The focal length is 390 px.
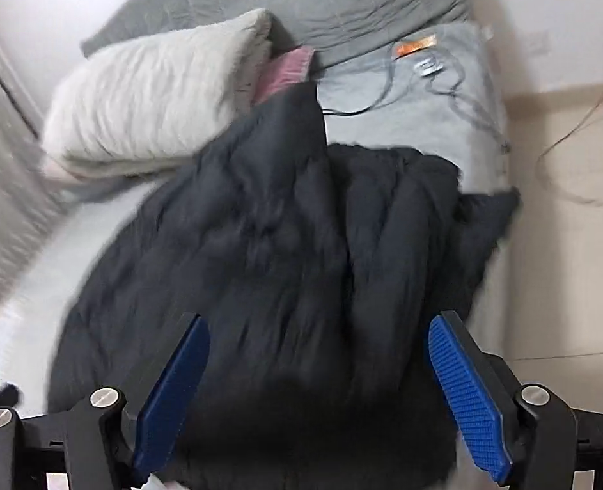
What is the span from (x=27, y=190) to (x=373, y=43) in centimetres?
220.9

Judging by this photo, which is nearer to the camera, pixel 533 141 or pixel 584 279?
pixel 584 279

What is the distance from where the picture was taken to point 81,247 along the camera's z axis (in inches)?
45.36

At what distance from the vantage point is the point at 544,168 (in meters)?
1.049

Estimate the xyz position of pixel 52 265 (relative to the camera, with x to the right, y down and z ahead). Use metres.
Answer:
(-0.873, 0.087, 1.179)

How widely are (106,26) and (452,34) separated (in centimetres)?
149.2

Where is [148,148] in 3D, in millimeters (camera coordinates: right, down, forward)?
(-477, -290, 1123)

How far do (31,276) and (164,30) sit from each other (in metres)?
1.118

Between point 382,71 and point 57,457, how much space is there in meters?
1.188

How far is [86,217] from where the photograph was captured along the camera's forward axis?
4.550 ft

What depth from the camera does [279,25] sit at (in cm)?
121.8

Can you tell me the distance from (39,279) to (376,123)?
1210 millimetres

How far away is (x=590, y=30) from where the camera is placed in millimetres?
950

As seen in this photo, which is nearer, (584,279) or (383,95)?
(584,279)

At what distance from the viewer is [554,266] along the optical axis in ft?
2.683

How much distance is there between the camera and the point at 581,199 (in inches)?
35.23

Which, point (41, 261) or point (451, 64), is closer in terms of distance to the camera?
point (451, 64)

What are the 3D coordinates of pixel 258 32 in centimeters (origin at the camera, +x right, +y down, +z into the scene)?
(-14.6, -67.3, 112.2)

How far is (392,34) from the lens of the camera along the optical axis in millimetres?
1101

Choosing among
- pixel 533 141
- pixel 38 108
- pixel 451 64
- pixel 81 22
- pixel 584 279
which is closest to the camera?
pixel 584 279

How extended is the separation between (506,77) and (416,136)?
2.323 feet

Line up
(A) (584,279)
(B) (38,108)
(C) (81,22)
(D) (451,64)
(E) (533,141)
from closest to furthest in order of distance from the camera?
(A) (584,279)
(D) (451,64)
(E) (533,141)
(C) (81,22)
(B) (38,108)

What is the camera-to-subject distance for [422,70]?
99.4 cm
